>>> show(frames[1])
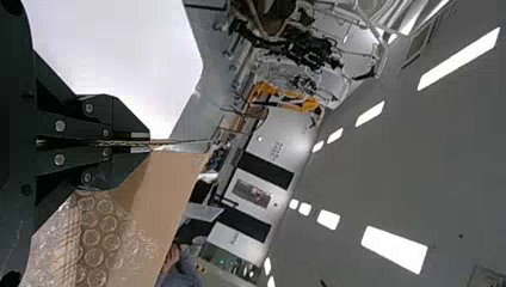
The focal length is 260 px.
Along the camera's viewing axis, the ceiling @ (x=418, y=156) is 3.18 meters out.
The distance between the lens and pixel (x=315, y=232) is 5.81 meters.
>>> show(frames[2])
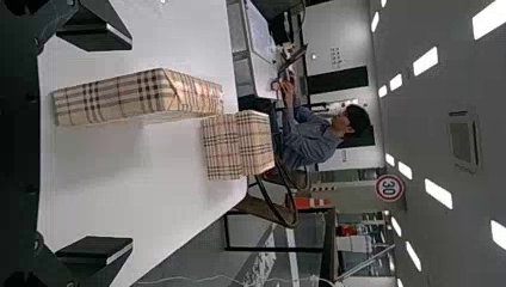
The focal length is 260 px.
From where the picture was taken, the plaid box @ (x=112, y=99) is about 0.21 meters away.
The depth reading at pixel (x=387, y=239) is 9.88 meters.
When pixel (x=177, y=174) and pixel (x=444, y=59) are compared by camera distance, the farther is pixel (x=444, y=59).
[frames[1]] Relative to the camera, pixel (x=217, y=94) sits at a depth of 3.77 meters.
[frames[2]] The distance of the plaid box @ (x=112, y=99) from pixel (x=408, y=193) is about 8.02 meters.
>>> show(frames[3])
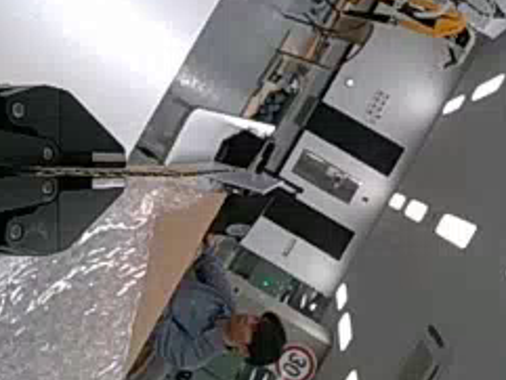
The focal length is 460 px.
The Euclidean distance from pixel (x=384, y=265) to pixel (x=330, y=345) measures 1.84 meters.
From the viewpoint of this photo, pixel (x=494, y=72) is 7.25 meters away.
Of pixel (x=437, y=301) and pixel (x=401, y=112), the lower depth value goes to pixel (x=437, y=301).
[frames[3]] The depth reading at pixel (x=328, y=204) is 10.86 meters.
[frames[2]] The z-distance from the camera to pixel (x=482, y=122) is 3.11 meters.
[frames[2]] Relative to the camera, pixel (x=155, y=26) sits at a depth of 0.36 meters.
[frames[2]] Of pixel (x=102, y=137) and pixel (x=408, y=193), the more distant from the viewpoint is pixel (x=408, y=193).
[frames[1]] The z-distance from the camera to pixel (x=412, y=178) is 3.09 meters.
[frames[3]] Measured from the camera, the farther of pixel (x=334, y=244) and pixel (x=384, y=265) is pixel (x=334, y=244).
